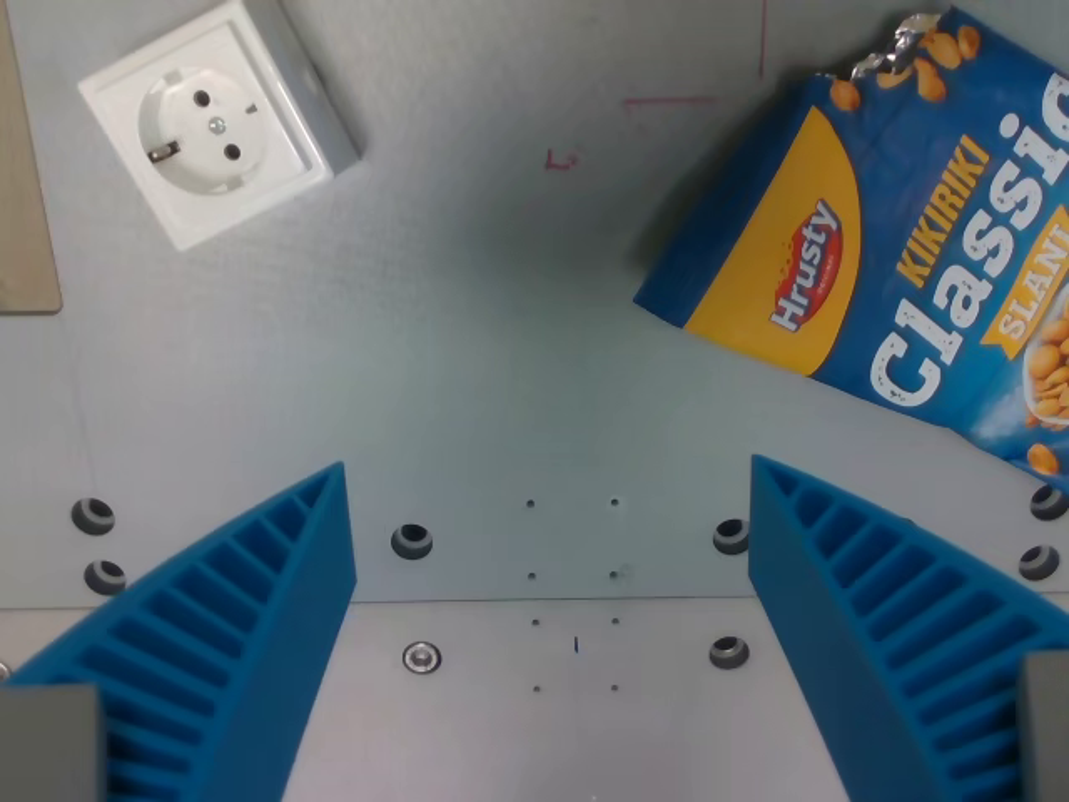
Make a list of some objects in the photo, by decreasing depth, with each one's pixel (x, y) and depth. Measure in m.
1. wooden board: [29, 281]; 0.395 m
2. blue snack bag: [894, 234]; 0.364 m
3. white power socket: [222, 119]; 0.341 m

